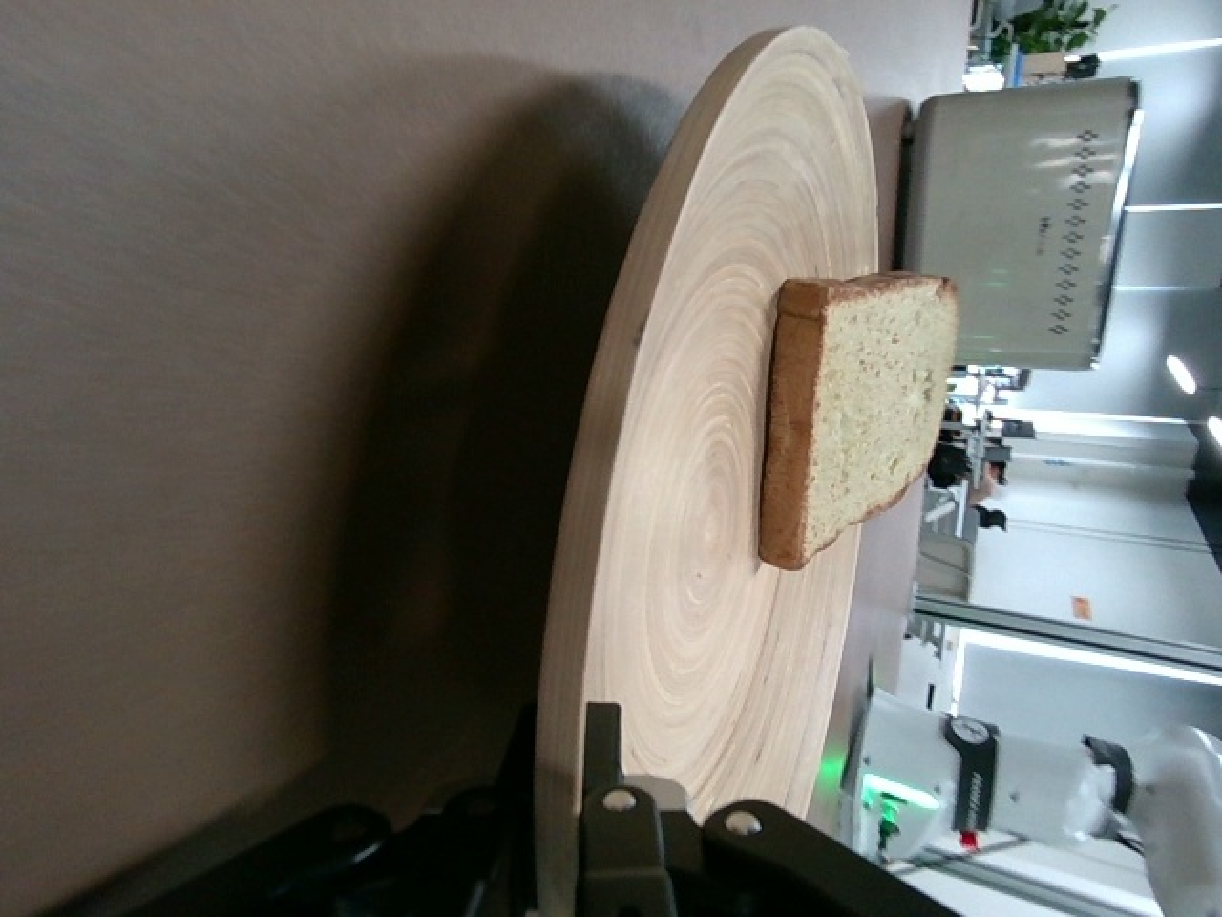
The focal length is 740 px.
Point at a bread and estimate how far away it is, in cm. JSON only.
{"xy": [860, 409], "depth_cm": 28.5}
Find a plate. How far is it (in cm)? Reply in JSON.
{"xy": [707, 537], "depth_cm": 23.7}
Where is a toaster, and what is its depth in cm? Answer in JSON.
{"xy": [1022, 218], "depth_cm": 61.1}
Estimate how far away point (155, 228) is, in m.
0.094
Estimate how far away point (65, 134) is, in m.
0.084
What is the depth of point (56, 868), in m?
0.092
